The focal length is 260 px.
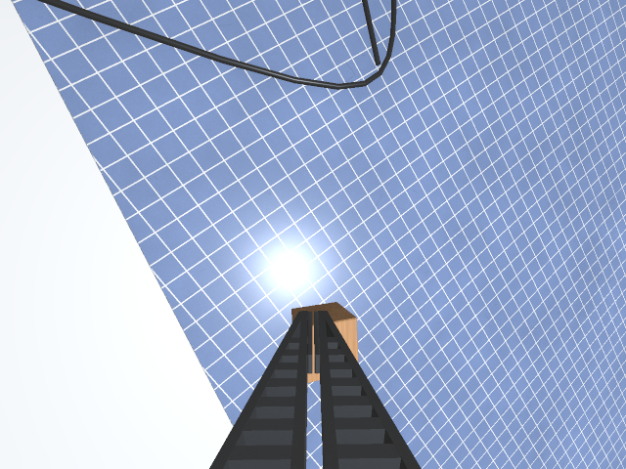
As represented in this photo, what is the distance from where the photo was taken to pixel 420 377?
0.182 meters

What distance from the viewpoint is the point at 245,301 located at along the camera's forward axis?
14.5 centimetres

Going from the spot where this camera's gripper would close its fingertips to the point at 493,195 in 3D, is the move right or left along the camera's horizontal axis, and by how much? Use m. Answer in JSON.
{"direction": "right", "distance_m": 0.136}

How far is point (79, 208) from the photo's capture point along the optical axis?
120 millimetres

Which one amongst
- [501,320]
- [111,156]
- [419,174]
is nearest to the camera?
[111,156]

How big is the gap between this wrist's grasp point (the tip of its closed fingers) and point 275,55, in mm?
142

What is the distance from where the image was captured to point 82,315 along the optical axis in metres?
0.123

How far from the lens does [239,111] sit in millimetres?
139

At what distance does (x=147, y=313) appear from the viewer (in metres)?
0.130

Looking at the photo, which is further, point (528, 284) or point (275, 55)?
point (528, 284)

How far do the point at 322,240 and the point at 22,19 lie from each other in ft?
0.559

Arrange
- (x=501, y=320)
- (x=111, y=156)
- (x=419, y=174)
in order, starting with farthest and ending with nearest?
(x=501, y=320) > (x=419, y=174) > (x=111, y=156)

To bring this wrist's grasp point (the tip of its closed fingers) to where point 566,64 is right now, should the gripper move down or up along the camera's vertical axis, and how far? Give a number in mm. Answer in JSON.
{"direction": "up", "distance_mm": 176}

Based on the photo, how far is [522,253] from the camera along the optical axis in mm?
205

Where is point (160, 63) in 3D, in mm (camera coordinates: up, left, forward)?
(85, 76, 128)

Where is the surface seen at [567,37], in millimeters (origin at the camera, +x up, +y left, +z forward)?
(160, -207, 209)

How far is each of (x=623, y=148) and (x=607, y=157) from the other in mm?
24

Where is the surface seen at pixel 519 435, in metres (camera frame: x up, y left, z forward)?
(-0.166, -0.171, 0.213)

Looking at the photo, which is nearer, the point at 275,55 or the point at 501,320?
the point at 275,55

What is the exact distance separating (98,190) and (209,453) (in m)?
0.151

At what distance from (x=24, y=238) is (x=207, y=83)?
11.1cm

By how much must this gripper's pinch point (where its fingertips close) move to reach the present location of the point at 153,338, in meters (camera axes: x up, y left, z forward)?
(-0.015, 0.082, 0.016)

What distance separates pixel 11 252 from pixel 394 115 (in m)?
0.212

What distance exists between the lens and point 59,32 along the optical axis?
116 millimetres

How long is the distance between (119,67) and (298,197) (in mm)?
106

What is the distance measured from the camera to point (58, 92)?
4.58 inches

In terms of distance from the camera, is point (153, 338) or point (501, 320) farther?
point (501, 320)
